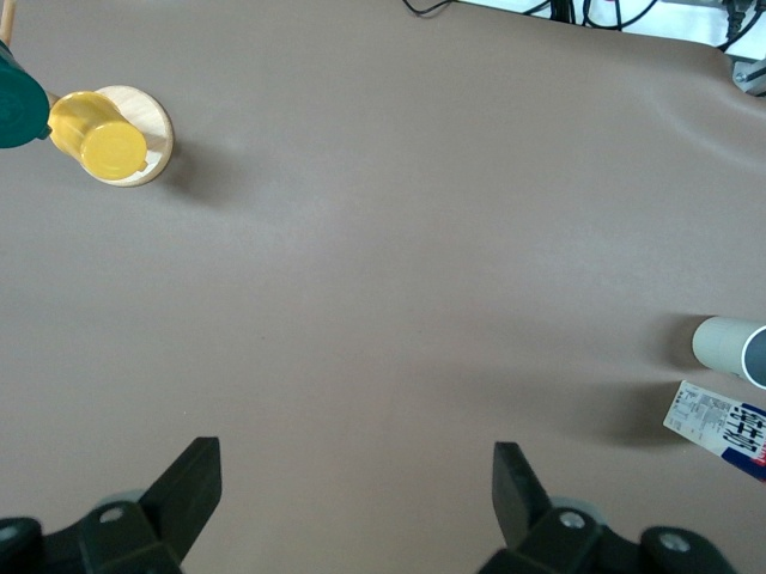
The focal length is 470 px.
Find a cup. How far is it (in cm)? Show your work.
Position in the image: (730, 346)
Endpoints: (727, 372), (735, 319)
Span in pixels = sqrt((735 - 727)^2 + (372 - 319)^2) = 54 px
Physical span ≈ 7.0 cm
Depth = focal length * physical span / span in pixels = 470 * 7.0 / 54 = 60.9 cm
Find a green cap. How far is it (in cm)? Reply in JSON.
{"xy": [25, 108], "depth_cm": 36.2}
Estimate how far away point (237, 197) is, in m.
0.63
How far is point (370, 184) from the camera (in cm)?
63.4
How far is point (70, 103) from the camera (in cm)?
48.1
